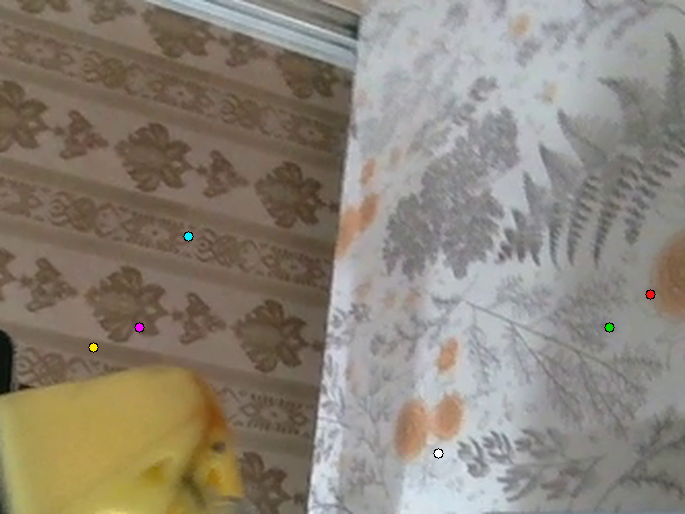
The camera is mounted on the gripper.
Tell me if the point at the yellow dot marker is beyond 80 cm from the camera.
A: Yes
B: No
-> B: No
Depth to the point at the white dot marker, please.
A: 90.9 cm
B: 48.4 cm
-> B: 48.4 cm
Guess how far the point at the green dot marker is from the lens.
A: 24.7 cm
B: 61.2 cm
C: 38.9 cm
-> C: 38.9 cm
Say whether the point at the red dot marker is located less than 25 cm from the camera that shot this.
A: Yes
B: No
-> B: No
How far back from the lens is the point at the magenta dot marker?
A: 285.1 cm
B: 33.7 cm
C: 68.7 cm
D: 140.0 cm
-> C: 68.7 cm
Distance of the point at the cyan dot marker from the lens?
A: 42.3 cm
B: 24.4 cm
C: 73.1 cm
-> C: 73.1 cm
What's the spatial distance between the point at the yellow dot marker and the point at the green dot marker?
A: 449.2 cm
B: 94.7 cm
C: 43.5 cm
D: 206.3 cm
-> C: 43.5 cm
